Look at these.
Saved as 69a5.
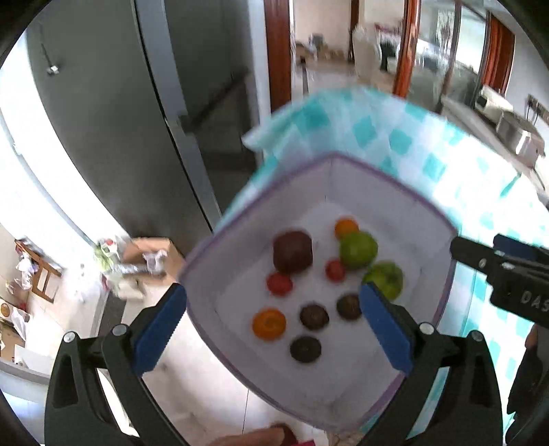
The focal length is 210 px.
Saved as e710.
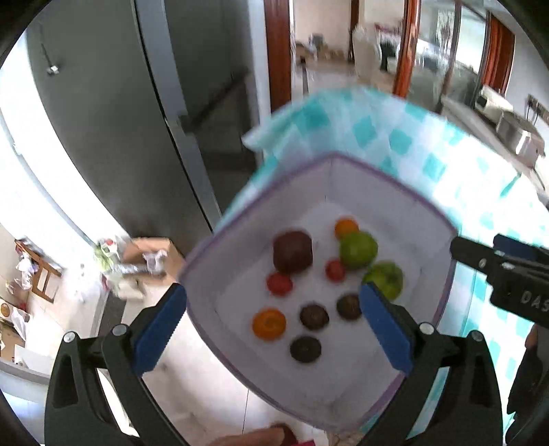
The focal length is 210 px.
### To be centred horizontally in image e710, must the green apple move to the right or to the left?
left

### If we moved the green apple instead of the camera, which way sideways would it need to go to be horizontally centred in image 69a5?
left

